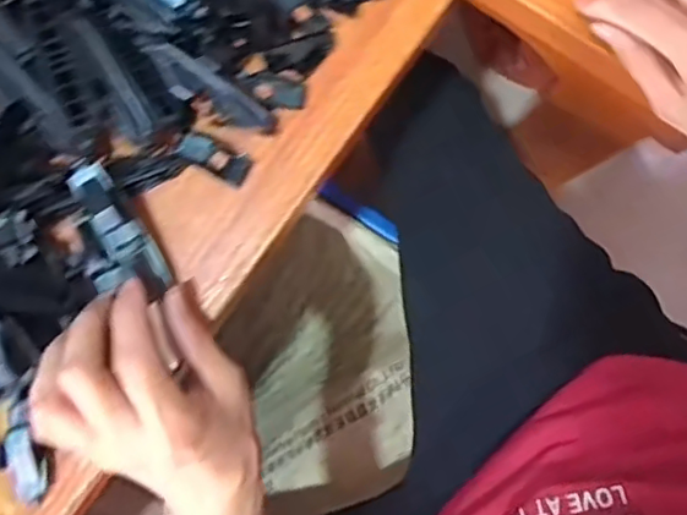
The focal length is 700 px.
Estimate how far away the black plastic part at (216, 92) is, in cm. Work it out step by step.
Edge pixels: (147, 39), (270, 133)
Physical size ~ 8.1 cm
Size in the image = sqrt((270 - 147)**2 + (133 - 39)**2) = 155 px
Distance from the camera = focal length * physical size / size in the image = 700 * 8.1 / 155 = 36.6 cm
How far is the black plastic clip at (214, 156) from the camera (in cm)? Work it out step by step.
Edge pixels: (179, 140), (248, 175)
Physical size ~ 4.2 cm
Size in the image = sqrt((248 - 179)**2 + (175 - 140)**2) = 77 px
Distance from the camera = focal length * physical size / size in the image = 700 * 4.2 / 77 = 38.2 cm
